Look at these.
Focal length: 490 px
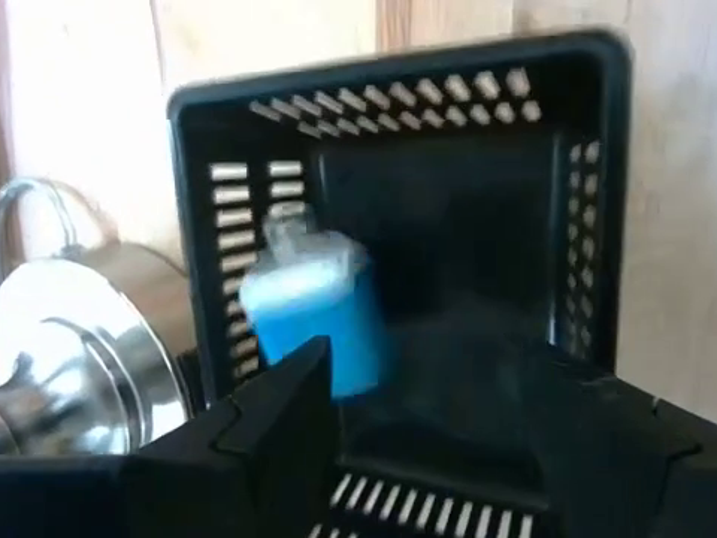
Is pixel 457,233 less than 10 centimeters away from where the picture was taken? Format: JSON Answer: {"result": false}
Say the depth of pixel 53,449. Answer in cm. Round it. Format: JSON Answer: {"result_cm": 19}
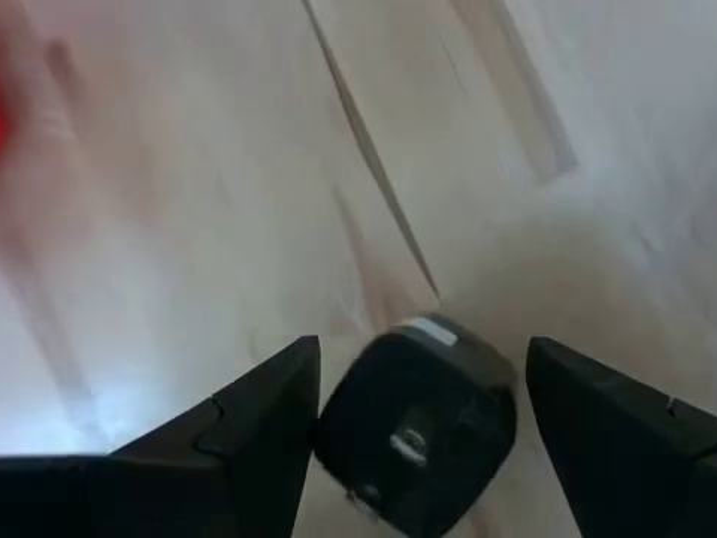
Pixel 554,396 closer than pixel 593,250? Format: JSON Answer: {"result": true}
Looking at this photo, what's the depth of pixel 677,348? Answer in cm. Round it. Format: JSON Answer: {"result_cm": 11}
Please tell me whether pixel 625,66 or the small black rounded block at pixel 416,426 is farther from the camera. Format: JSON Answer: {"result": "pixel 625,66"}
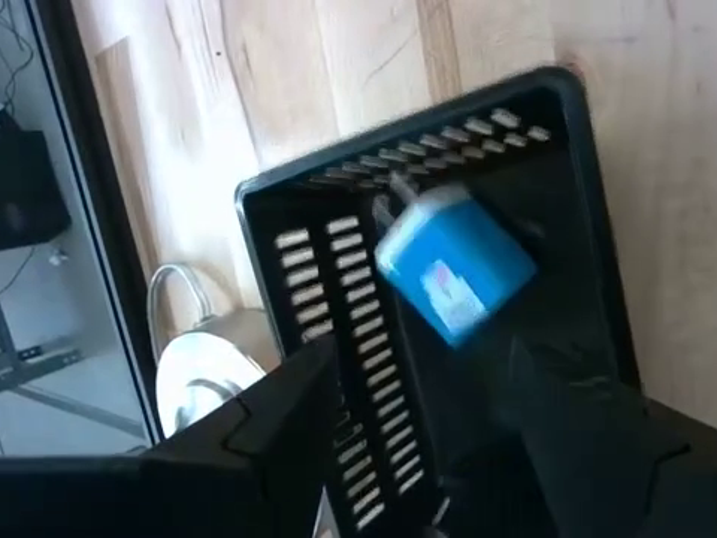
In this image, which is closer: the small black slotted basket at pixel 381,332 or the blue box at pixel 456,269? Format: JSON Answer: {"result": "blue box"}
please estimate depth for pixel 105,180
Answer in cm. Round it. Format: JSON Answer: {"result_cm": 31}
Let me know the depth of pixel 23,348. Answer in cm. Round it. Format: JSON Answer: {"result_cm": 288}
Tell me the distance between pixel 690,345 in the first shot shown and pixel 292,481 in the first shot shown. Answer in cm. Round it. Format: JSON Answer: {"result_cm": 13}
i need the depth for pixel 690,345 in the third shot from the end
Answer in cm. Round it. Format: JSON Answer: {"result_cm": 14}
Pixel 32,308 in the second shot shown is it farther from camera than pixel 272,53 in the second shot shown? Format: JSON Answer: {"result": true}
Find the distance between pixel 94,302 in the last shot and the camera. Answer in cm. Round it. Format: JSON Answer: {"result_cm": 224}
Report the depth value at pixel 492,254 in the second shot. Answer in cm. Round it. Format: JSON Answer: {"result_cm": 12}
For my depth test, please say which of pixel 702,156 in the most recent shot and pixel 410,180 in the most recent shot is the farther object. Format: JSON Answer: {"result": "pixel 410,180 in the most recent shot"}
